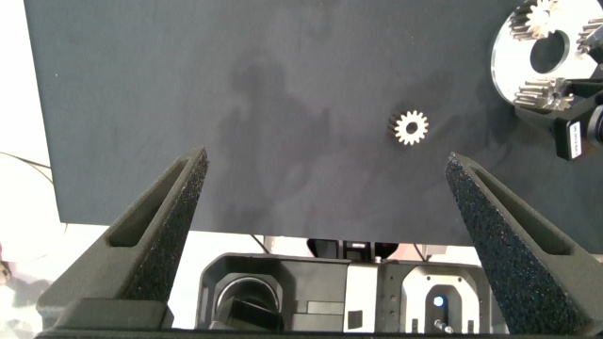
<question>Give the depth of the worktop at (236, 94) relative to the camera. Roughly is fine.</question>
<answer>Depth: 14 in.</answer>
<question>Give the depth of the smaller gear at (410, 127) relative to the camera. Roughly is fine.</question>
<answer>Depth: 15 in.</answer>
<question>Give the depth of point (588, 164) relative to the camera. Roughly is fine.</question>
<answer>Depth: 17 in.</answer>
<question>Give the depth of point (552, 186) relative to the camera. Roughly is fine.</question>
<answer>Depth: 17 in.</answer>
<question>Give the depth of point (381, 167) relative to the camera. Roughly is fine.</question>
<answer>Depth: 16 in.</answer>
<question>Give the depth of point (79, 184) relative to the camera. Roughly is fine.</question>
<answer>Depth: 15 in.</answer>
